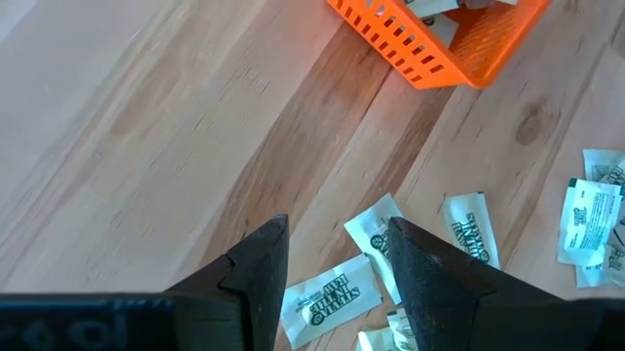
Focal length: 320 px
[request] If the white packet seen at column 337, row 295 were pushed directly away from the pale sweetener packet seen at column 465, row 211, would it move to the left or right in the image?
[reply] Left.
[request] Tap the pale sweetener packet seen at column 465, row 211 on its left side, camera view. Does the pale sweetener packet seen at column 465, row 211 end up closer or farther, relative to the white packet seen at column 337, row 295?
[reply] Farther.
[request] After a top-bottom mirror of this image, would the part of the bright-orange plastic bin seen at column 435, row 66 sit in the left or right half?
[reply] Right.
[request] Reading the photo right to left like a line of Arabic text, do you come to the bright-orange plastic bin seen at column 435, row 66 before or after the photo's centre?
[reply] Before.
[request] Taking the top-left corner as the origin, which would have the minimum y pixel coordinate, the pale sweetener packet seen at column 465, row 211 or the white packet seen at column 337, row 295?
[reply] The pale sweetener packet.
